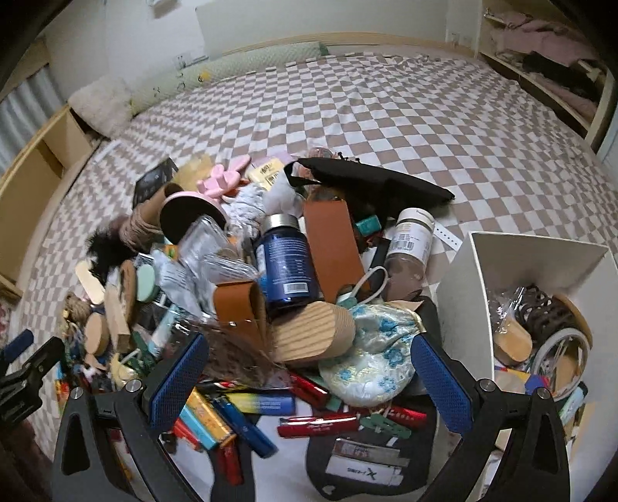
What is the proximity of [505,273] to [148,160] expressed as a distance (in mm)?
784

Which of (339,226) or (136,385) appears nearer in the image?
(136,385)

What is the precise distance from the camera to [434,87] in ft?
1.665

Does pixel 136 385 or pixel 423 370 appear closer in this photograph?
pixel 136 385

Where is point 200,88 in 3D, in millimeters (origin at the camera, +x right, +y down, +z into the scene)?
(-459, -733, 705)

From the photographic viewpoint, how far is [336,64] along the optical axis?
0.643 m

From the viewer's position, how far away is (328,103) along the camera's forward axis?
488 mm

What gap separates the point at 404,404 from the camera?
196 millimetres

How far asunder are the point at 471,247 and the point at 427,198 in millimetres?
148

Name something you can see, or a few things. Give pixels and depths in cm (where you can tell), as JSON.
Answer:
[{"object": "dark woven band", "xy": [541, 313]}, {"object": "white container", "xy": [541, 263]}, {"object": "brown leather strap", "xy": [332, 247], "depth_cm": 22.6}, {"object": "blue bottle", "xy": [286, 263], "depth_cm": 20.4}, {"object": "wooden wedge", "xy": [317, 332], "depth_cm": 17.6}, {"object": "tape ring", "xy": [564, 348]}]

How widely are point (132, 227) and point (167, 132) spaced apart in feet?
1.575

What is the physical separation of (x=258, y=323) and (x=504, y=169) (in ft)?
1.679

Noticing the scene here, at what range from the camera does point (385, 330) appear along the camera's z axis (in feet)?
0.596

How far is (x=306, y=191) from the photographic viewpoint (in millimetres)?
269

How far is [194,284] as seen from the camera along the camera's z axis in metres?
0.249

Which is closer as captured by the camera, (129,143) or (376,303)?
(376,303)

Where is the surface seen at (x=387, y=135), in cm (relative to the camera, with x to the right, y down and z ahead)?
(15.2, -25.7, 40.4)

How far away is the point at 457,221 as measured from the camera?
296 mm
